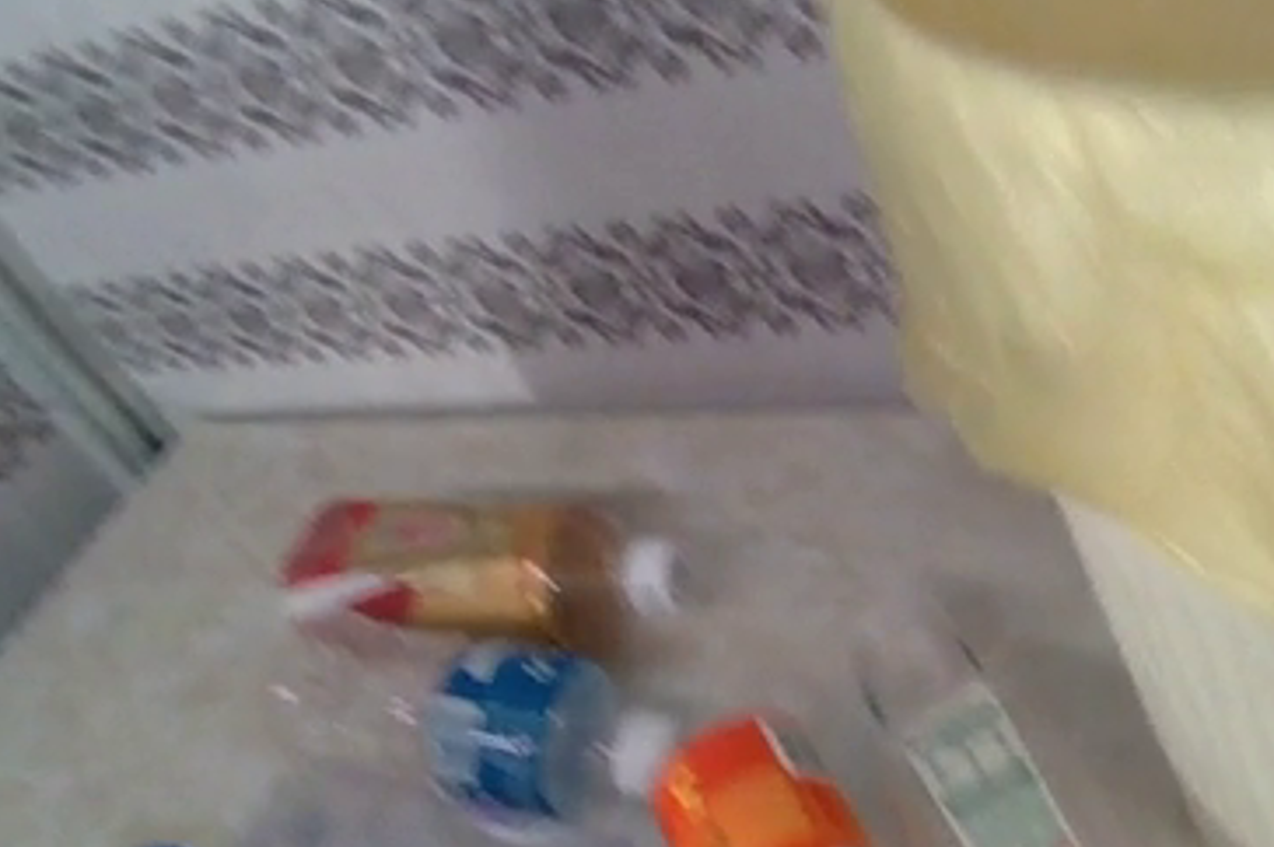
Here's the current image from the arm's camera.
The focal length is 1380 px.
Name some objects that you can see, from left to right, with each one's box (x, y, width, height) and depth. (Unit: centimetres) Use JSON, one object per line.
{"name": "brown plastic bottle", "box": [284, 500, 395, 158], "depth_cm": 54.8}
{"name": "clear bottle with blue label", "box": [420, 640, 259, 182], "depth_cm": 49.2}

